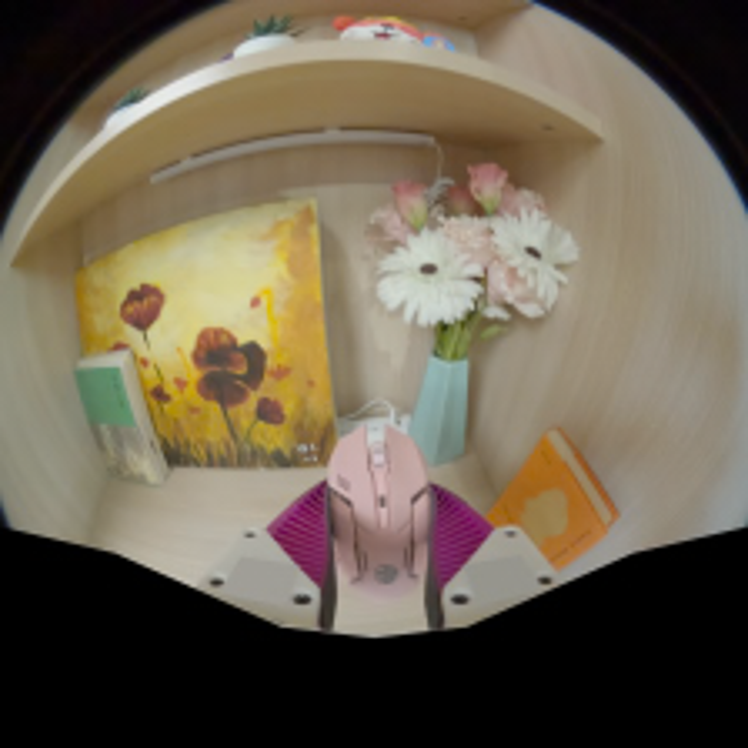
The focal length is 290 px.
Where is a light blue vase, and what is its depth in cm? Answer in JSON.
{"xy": [439, 415], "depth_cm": 38.8}
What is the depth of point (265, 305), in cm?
35.0
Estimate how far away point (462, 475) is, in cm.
44.6
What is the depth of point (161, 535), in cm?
31.2
